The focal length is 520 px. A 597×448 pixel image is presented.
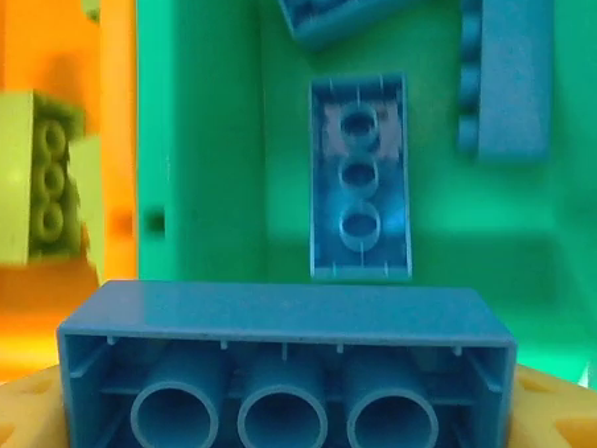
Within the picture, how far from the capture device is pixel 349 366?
0.253ft

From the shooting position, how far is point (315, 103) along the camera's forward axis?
0.17 metres

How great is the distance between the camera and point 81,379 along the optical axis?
7.2cm

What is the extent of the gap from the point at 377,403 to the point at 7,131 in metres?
0.17

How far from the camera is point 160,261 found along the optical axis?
12.1cm

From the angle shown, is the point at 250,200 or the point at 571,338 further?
the point at 250,200

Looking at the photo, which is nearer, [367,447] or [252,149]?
[367,447]

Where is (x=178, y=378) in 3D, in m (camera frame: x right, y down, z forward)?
(-0.016, 0.021, 0.072)

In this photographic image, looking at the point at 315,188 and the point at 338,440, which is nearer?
the point at 338,440

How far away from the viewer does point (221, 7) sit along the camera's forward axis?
15.6 cm

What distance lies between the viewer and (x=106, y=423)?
81 millimetres

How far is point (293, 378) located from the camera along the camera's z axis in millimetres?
72

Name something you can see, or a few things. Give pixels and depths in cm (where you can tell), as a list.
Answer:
- green bin (189,136): 13.0 cm
- blue brick (285,401)

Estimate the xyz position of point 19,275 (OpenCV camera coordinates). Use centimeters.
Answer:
(-12.0, 2.2, 21.9)

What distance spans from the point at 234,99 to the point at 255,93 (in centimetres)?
2.5

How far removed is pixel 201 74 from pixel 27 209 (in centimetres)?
9.2

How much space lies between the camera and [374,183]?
164 mm

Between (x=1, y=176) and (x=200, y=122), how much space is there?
3.82 inches
